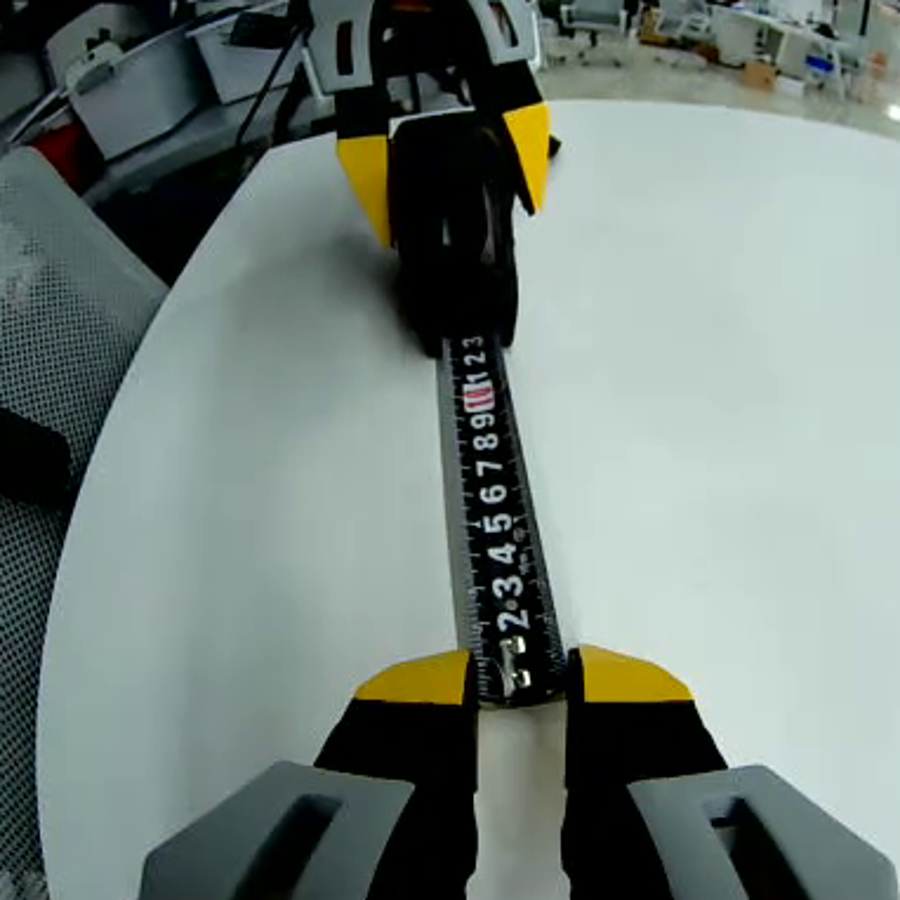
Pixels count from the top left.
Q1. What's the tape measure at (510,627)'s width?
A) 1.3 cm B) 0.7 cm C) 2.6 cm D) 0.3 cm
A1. C

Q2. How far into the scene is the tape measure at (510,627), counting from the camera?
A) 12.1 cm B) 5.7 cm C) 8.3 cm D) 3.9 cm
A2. A

